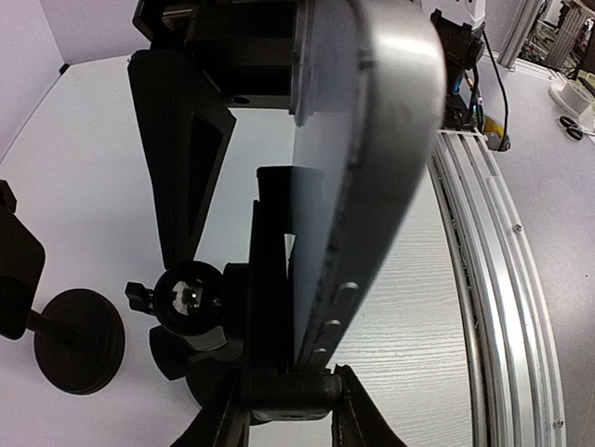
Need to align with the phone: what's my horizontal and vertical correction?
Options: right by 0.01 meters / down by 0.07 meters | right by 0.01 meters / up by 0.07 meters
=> right by 0.01 meters / up by 0.07 meters
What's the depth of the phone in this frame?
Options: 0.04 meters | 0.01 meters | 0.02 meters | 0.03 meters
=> 0.04 meters
